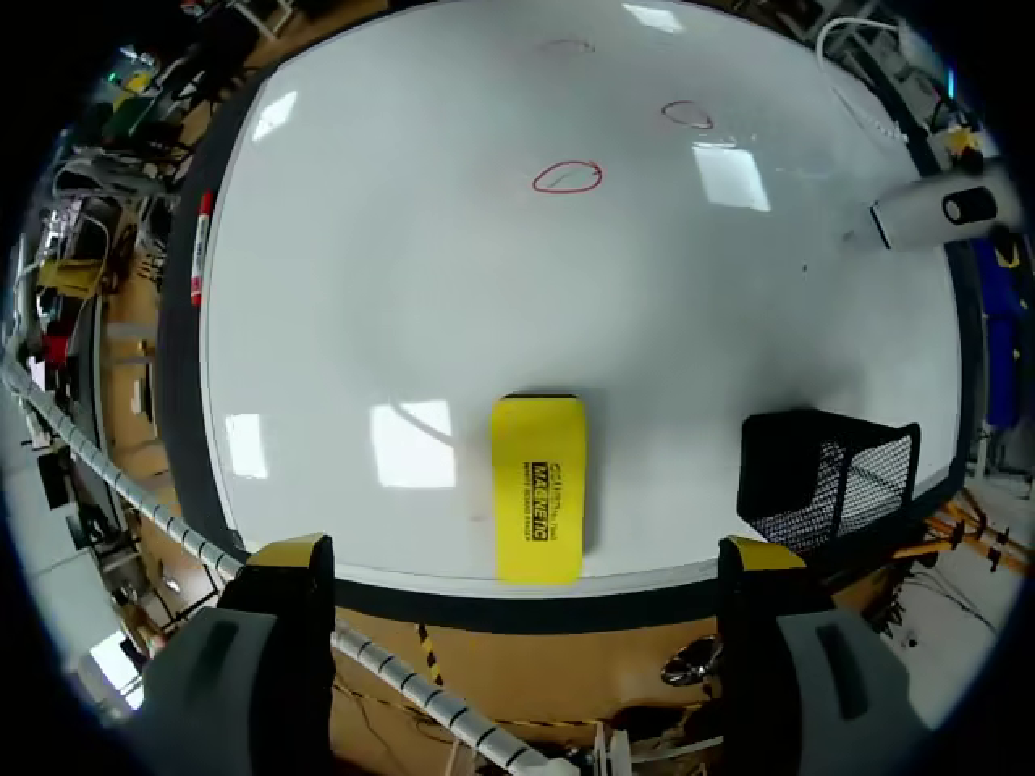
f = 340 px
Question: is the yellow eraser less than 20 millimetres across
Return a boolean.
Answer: False

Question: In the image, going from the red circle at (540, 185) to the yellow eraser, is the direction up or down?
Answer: Down.

